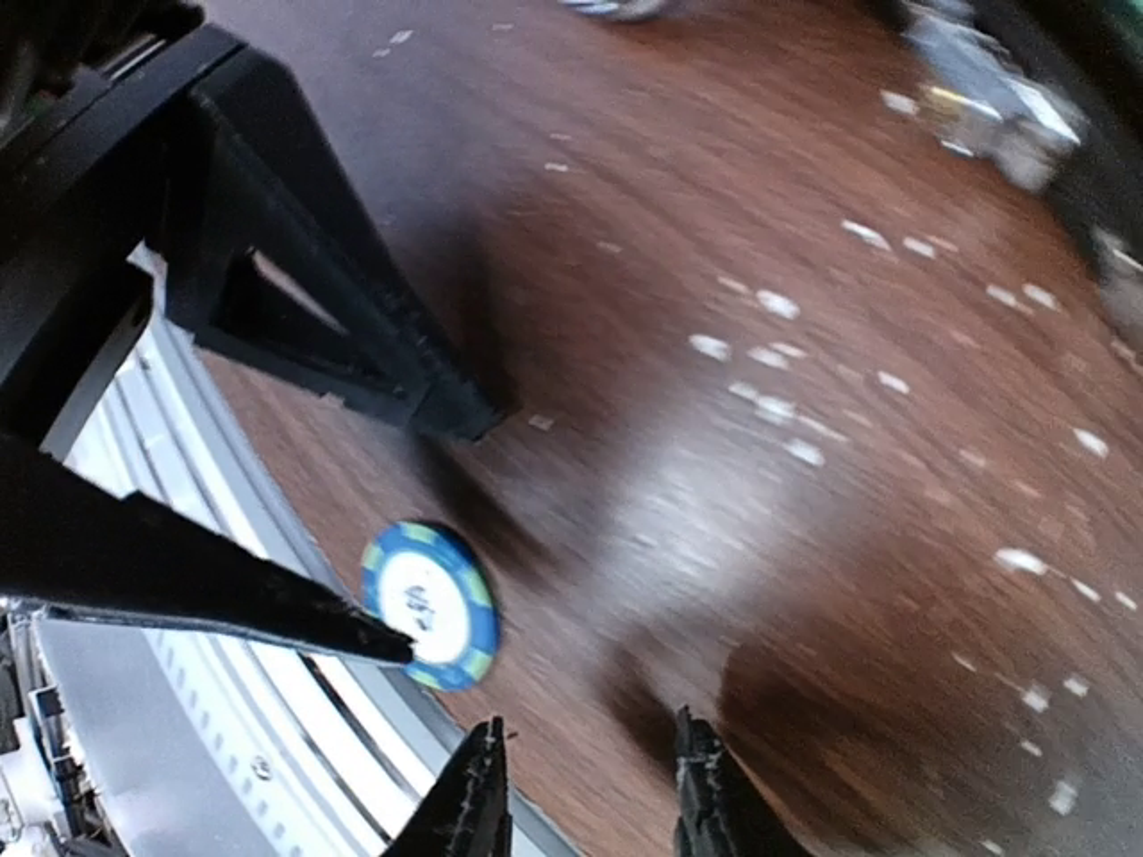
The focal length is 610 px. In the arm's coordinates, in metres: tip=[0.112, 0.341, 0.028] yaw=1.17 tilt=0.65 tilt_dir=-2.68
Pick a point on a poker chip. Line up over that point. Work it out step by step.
Poker chip: pixel (425, 588)
Where the gripper would land: (638, 705)
Error right in the picture ≈ -0.050 m
Error up in the picture ≈ 0.019 m
Picture right, in the arm's axes = (cos(yaw), sin(yaw)) = (cos(1.17), sin(1.17)) = (0.390, 0.921)
Picture up, in the arm's axes = (-sin(yaw), cos(yaw)) = (-0.921, 0.390)
Move = error right * picture right + error up * picture up = -0.050 * (0.390, 0.921) + 0.019 * (-0.921, 0.390) = (-0.037, -0.039) m
Goal = tip + move = (0.112, 0.341) + (-0.037, -0.039) = (0.075, 0.302) m
Length of the move = sqrt((-0.037)^2 + (-0.039)^2) = 0.054 m
Lined up before moving (within 0.02 m)? 0.054 >= 0.02, so no
